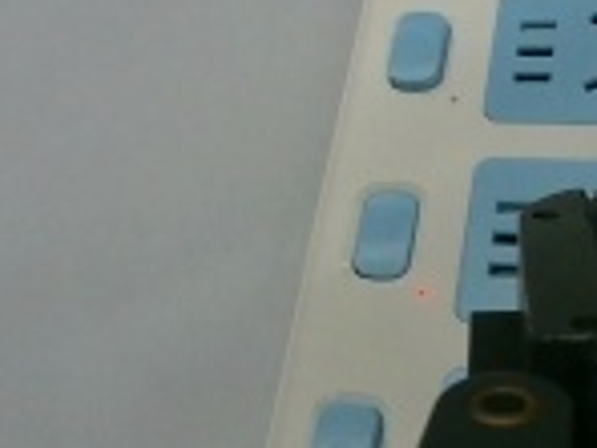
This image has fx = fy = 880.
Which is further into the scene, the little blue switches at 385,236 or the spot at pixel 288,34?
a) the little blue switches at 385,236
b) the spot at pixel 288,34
b) the spot at pixel 288,34
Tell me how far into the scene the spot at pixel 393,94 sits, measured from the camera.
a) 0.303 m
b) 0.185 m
b) 0.185 m
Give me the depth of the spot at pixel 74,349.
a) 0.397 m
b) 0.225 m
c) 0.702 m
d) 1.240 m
b) 0.225 m
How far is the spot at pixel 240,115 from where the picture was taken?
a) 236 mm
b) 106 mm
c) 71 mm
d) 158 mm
a) 236 mm
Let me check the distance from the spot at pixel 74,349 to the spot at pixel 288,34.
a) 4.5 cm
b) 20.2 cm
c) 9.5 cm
c) 9.5 cm
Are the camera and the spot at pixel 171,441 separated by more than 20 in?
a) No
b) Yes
a) No
